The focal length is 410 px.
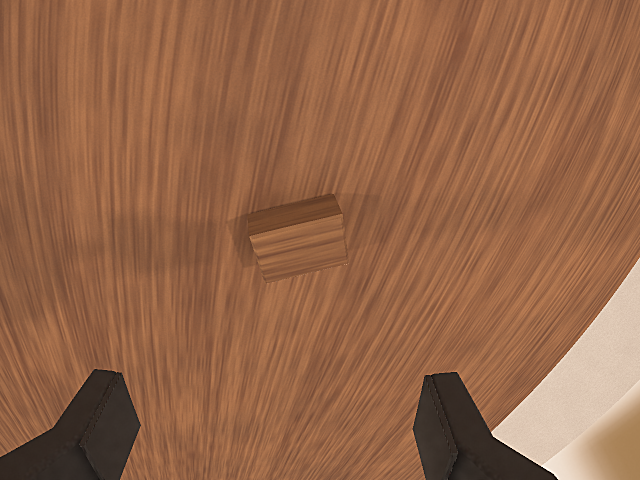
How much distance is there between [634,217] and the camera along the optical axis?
0.259 metres

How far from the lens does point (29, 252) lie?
177mm

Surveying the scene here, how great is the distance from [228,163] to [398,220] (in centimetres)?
9.3

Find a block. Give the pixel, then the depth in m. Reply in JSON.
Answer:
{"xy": [298, 238], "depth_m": 0.181}

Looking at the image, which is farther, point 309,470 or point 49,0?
point 309,470

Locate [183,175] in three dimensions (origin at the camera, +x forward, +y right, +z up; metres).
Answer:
(0.172, -0.060, 0.029)

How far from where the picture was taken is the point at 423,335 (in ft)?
0.923

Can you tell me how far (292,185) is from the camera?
7.35 inches

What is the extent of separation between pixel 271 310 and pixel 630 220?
281 mm

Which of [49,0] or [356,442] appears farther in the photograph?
[356,442]

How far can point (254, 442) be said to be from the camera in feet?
1.112

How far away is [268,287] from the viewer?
0.731 ft

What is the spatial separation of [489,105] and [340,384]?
0.731 ft

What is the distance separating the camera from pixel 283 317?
0.240 metres

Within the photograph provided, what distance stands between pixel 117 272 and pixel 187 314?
48mm

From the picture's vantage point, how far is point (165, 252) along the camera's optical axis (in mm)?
195

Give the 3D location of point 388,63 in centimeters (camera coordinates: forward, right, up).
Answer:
(15.9, 2.9, 7.4)
